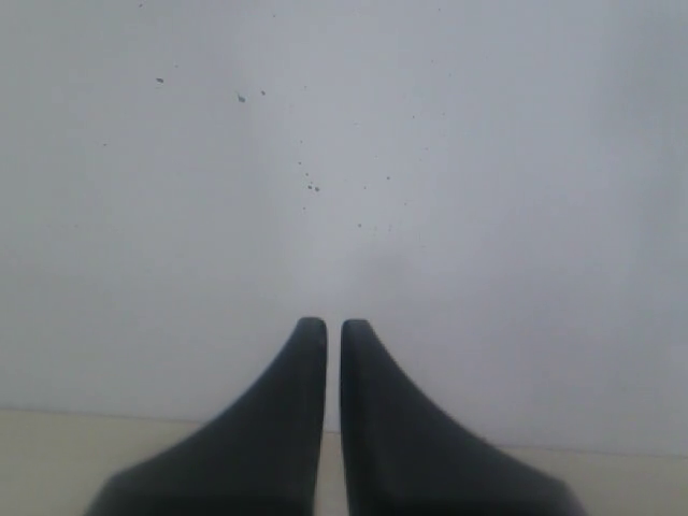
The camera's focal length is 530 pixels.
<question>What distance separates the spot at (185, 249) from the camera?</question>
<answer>Approximately 63.8 centimetres</answer>
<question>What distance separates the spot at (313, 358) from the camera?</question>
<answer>Approximately 9.5 centimetres</answer>
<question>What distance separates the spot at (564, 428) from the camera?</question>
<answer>Approximately 76.0 centimetres</answer>
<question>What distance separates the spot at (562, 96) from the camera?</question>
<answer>Approximately 61.7 centimetres</answer>
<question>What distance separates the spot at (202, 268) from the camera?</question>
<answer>Approximately 64.6 centimetres</answer>
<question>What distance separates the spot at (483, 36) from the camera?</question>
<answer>Approximately 59.4 centimetres</answer>
